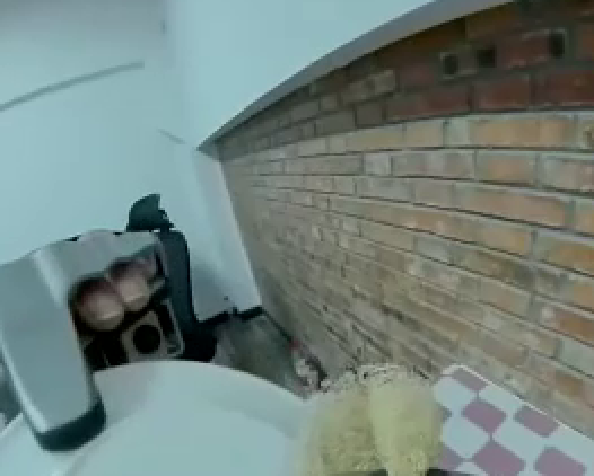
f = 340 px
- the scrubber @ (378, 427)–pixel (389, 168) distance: 74 cm
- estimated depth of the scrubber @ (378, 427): 10 cm
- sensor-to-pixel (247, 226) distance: 248 cm
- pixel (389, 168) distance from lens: 78 cm
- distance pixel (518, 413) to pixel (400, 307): 44 cm
